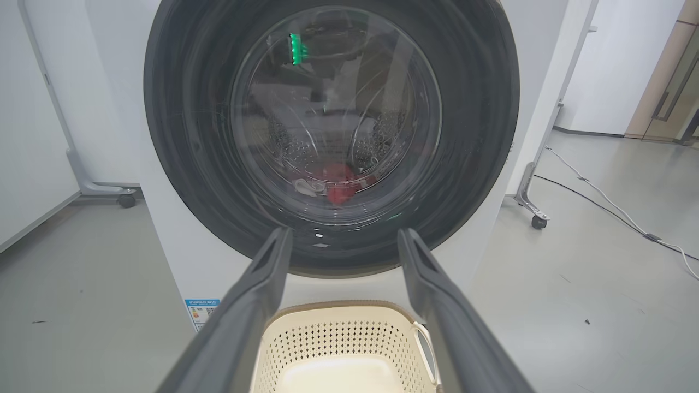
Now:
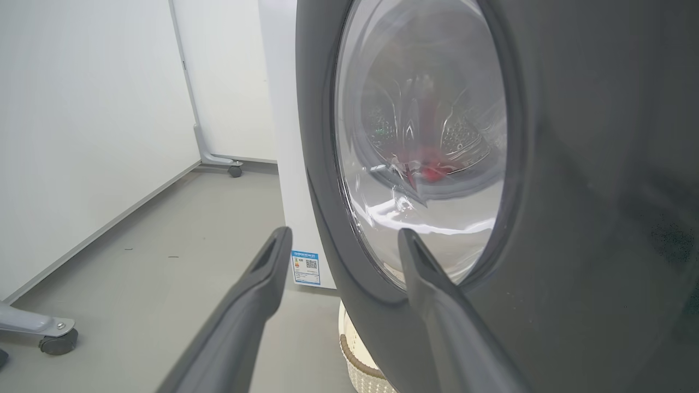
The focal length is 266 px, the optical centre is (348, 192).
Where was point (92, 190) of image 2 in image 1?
out of view
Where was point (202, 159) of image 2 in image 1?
[82, 190]
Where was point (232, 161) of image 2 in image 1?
[122, 189]
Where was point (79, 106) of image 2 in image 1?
out of view
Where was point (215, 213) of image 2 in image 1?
[99, 257]
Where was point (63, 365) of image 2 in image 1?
out of view
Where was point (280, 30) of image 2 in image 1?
[122, 37]
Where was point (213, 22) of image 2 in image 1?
[81, 26]
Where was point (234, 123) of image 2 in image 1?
[120, 144]
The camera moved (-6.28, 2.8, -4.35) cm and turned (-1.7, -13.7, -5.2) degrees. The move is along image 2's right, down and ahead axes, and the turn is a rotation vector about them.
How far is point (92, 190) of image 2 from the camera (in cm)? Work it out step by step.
In image 1: out of view, so can't triangulate
Depth by eye ≈ 68.2 cm
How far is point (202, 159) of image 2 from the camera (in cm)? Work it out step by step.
In image 1: (82, 190)
Lens distortion: too large to triangulate
Depth by eye ≈ 112.2 cm
